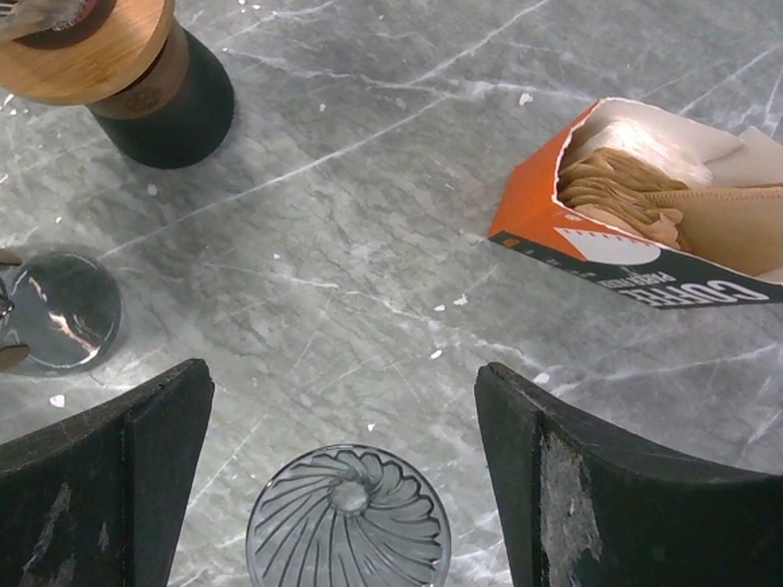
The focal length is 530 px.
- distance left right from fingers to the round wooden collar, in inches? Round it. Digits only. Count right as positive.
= -5
